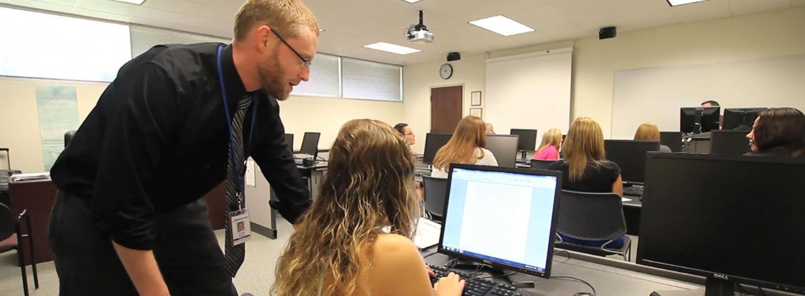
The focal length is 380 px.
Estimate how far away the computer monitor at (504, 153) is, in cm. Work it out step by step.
Endpoints: (485, 147), (517, 147)
Actual span ≈ 28.7 cm
Apparent span = 517 - 485 = 32 px
Distance = focal length · actual span / apparent span = 380 · 28.7 / 32 = 340.8 cm
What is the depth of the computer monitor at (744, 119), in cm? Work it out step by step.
Endpoints: (723, 109), (767, 108)
Actual span ≈ 37.9 cm
Apparent span = √((767 - 723)² + (109 - 108)²) = 44 px
Distance = focal length · actual span / apparent span = 380 · 37.9 / 44 = 327.3 cm
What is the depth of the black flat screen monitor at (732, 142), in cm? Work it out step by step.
Endpoints: (710, 142), (749, 143)
Actual span ≈ 29.0 cm
Apparent span = √((749 - 710)² + (143 - 142)²) = 39 px
Distance = focal length · actual span / apparent span = 380 · 29.0 / 39 = 282.6 cm
